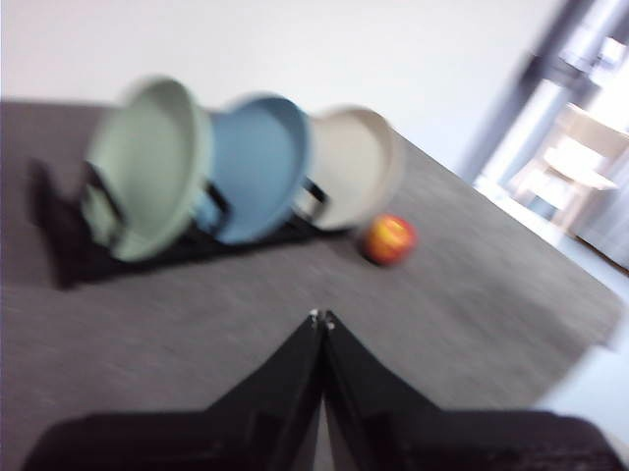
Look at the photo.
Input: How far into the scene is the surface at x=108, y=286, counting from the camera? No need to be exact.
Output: It's about 46 cm away.
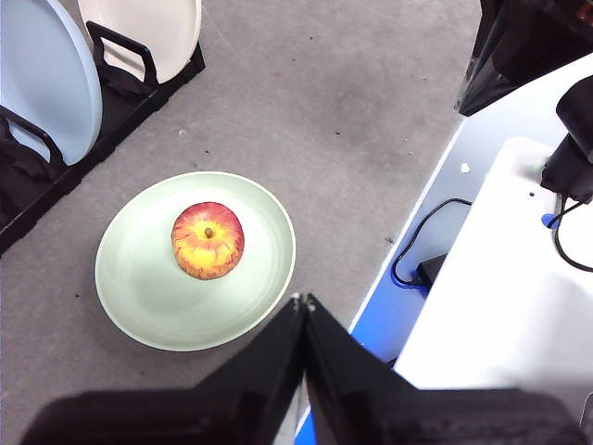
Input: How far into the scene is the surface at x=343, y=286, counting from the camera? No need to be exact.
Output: It's about 43 cm away.
